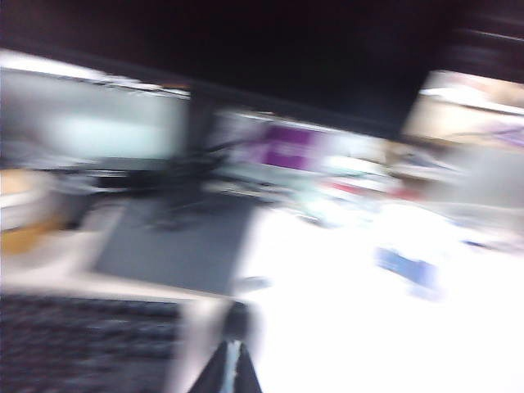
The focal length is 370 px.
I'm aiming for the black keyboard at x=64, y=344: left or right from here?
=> left
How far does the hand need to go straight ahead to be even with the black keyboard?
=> 213 mm
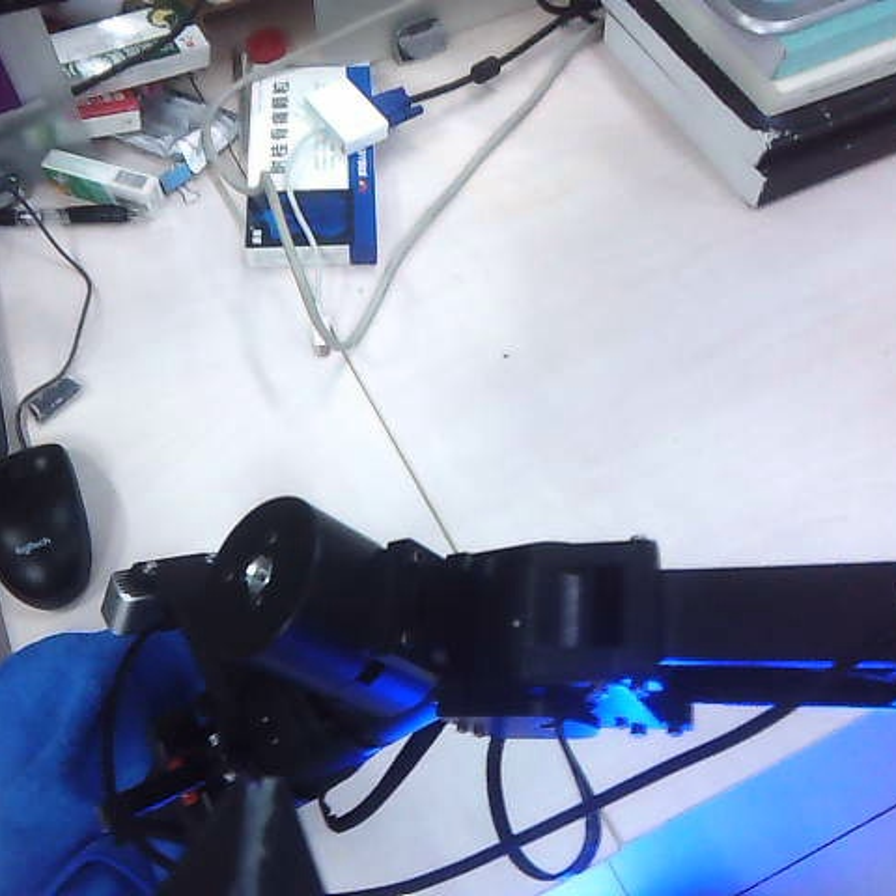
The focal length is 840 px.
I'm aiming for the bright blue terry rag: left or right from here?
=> left
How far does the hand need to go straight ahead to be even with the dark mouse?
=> 358 mm
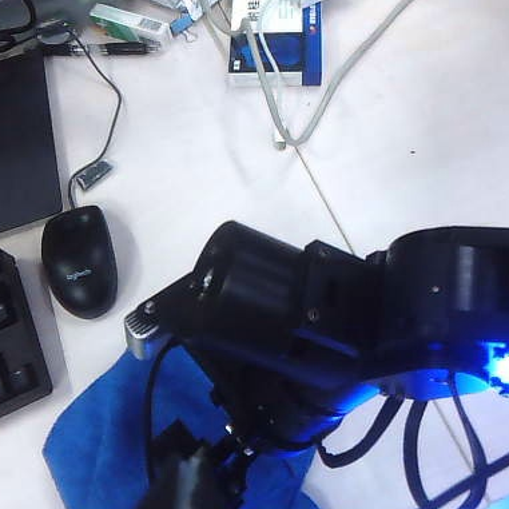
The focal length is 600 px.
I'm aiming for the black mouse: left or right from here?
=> left
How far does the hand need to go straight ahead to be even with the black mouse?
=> 377 mm
